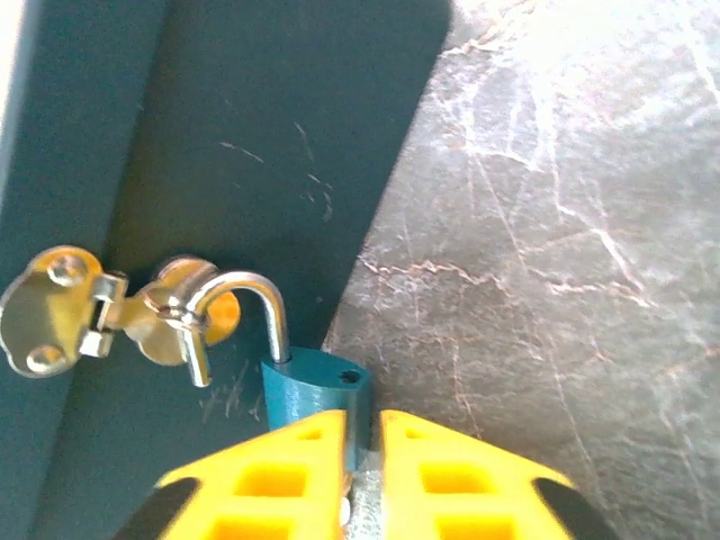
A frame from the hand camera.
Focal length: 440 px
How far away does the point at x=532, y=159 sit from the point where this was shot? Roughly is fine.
9 cm
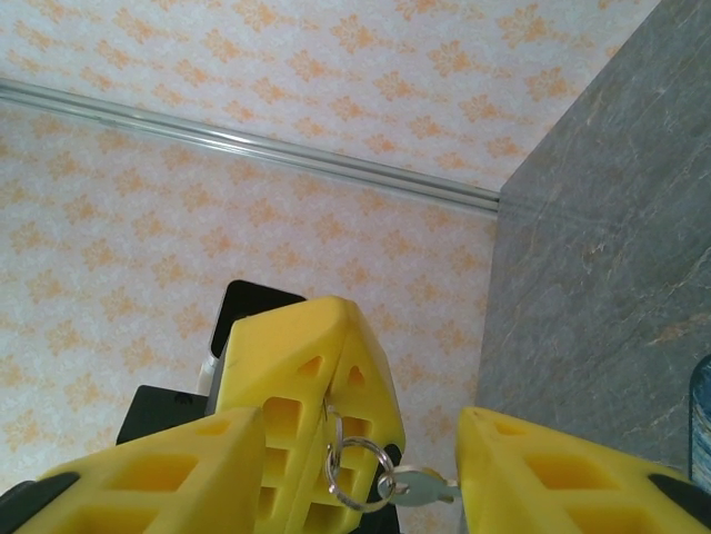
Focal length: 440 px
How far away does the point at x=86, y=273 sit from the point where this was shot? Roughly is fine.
72 cm
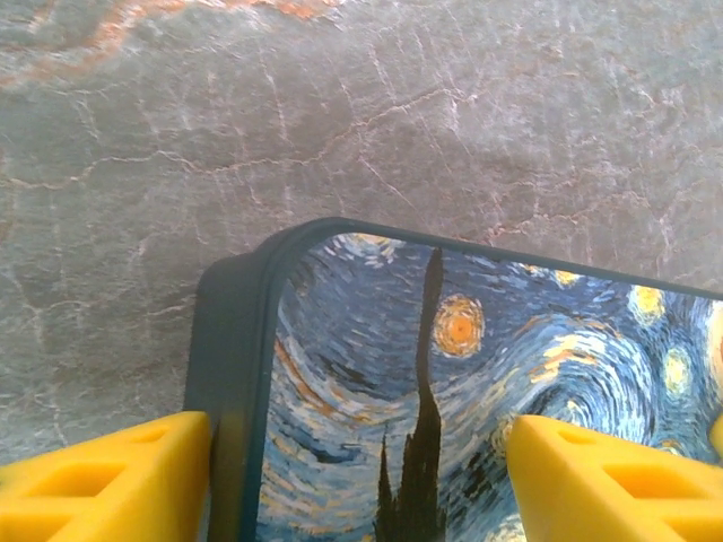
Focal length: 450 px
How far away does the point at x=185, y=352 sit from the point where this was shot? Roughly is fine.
13 cm
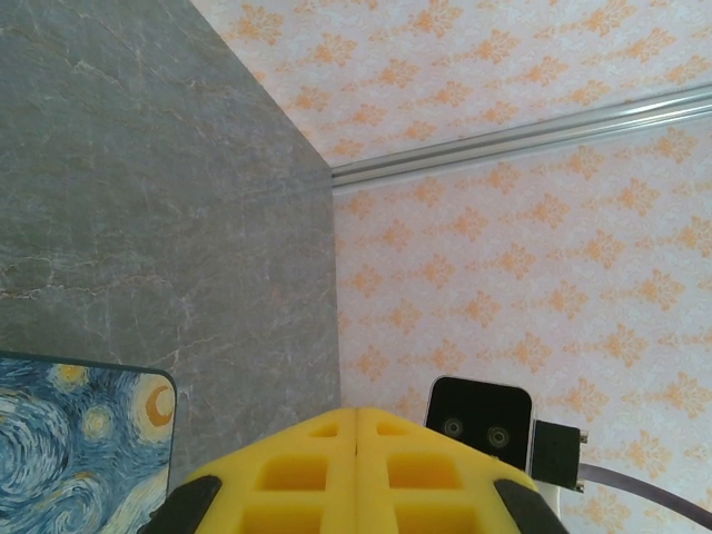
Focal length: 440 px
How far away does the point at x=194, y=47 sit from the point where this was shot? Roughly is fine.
42 cm
